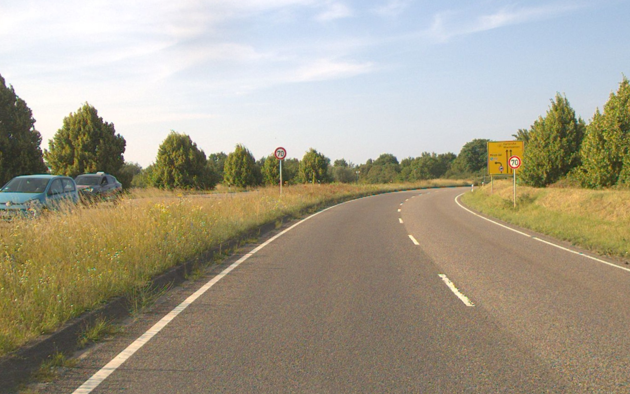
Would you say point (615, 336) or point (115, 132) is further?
point (115, 132)

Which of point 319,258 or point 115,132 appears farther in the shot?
point 115,132

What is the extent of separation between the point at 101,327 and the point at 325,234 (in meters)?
13.7

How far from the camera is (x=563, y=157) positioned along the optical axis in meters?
46.3

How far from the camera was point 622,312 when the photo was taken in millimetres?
8996

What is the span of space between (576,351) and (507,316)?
1670mm

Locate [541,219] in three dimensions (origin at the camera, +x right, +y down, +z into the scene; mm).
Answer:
(7674, 740, 24959)

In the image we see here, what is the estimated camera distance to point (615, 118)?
31696 millimetres

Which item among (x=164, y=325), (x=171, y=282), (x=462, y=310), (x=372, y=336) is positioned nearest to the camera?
(x=372, y=336)

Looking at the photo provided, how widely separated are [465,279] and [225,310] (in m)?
4.63

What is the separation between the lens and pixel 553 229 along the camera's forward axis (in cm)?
2206

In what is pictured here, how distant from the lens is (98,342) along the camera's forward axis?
703cm

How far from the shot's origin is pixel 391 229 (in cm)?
2302

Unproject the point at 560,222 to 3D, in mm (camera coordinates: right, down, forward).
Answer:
(7996, 796, 23968)

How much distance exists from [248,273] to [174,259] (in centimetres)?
120

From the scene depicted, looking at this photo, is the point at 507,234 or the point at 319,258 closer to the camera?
the point at 319,258

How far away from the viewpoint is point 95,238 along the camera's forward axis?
10263 mm

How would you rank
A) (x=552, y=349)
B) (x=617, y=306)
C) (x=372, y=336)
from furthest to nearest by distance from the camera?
(x=617, y=306), (x=372, y=336), (x=552, y=349)

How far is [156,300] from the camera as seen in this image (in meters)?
8.66

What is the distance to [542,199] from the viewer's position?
1273 inches

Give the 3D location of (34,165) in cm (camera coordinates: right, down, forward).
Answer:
(-1975, -214, 5256)

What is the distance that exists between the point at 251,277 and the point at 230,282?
2.21 feet

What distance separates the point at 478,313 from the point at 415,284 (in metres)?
2.47
